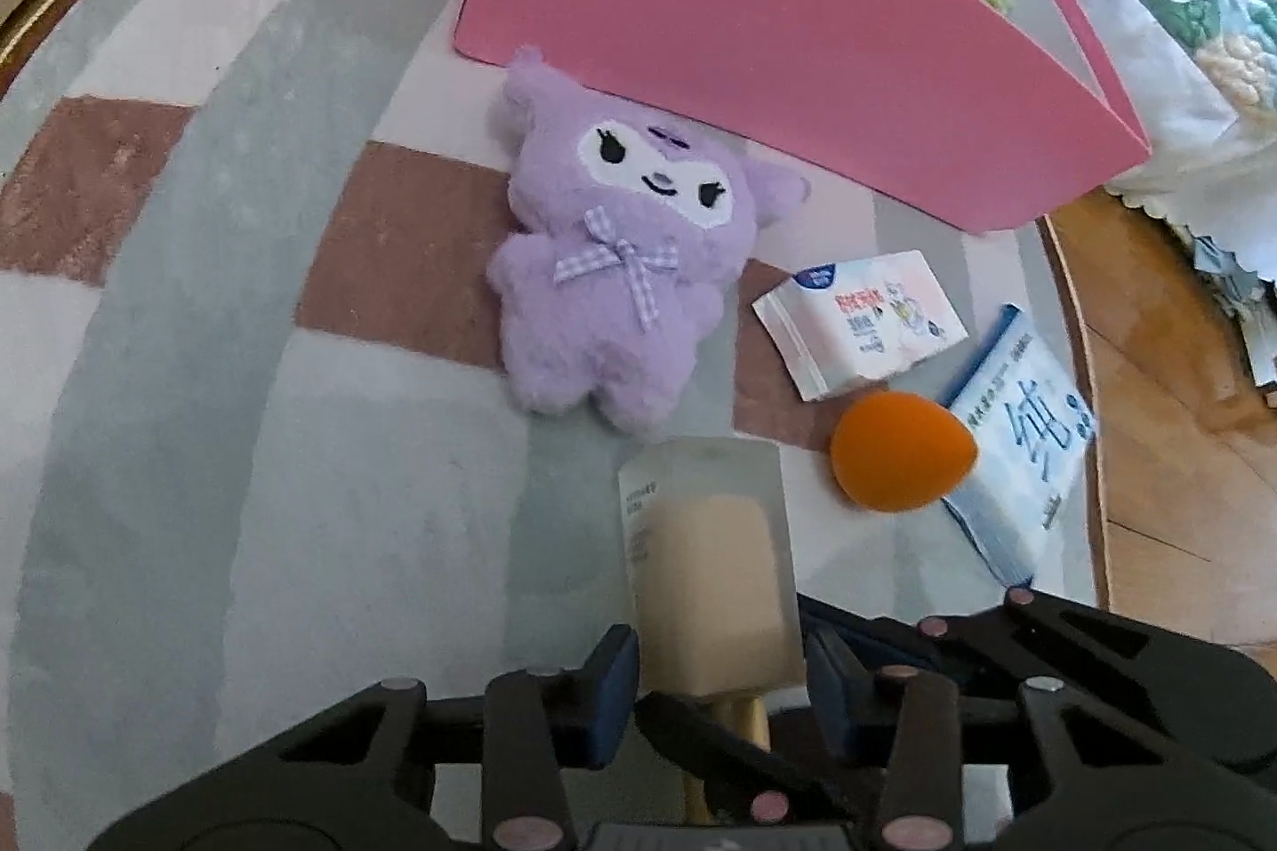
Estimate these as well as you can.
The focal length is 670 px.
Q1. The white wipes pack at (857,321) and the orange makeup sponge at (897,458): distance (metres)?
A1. Approx. 0.051 metres

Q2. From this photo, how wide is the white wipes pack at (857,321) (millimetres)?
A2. Approx. 44 millimetres

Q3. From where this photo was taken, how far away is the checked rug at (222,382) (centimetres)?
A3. Approx. 12.9 centimetres

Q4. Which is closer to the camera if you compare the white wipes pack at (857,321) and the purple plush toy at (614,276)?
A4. The purple plush toy

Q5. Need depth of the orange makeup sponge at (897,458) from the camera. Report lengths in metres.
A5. Approx. 0.195 metres

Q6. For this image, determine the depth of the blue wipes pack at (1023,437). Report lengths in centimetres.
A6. Approx. 26.1 centimetres

